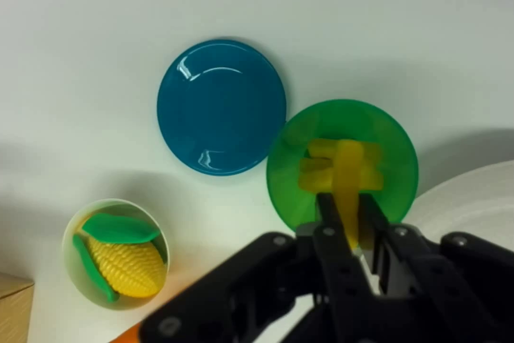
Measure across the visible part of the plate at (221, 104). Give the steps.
Real span ≈ 9.8 cm
Edge pixels: (187, 166), (252, 47)
Apparent span = √((252 - 187)² + (166 - 47)²) = 136 px
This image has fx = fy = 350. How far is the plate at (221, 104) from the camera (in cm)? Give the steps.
Depth = focal length · real span / apparent span = 350 · 9.8 / 136 = 25.2 cm
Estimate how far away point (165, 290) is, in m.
0.283
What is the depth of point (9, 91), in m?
0.287
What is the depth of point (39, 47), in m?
0.280
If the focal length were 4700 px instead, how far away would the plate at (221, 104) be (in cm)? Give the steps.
Depth = focal length · real span / apparent span = 4700 · 9.8 / 136 = 338.7 cm
